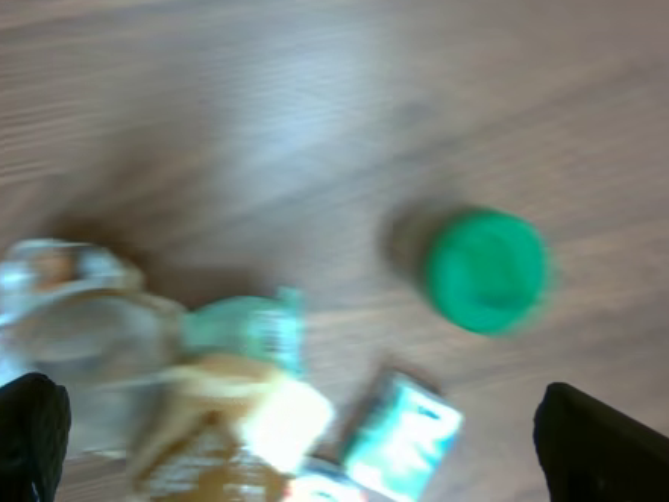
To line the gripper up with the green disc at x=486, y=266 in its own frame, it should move 98 millimetres to the right and 56 millimetres down.
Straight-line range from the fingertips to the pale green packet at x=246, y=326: 218 millimetres.
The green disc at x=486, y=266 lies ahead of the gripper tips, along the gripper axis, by 150 millimetres.
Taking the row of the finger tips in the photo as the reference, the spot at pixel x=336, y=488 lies below it.
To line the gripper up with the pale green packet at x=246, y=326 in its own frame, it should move 32 millimetres to the left and 118 millimetres down.
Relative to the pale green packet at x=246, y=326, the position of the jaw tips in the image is lower.
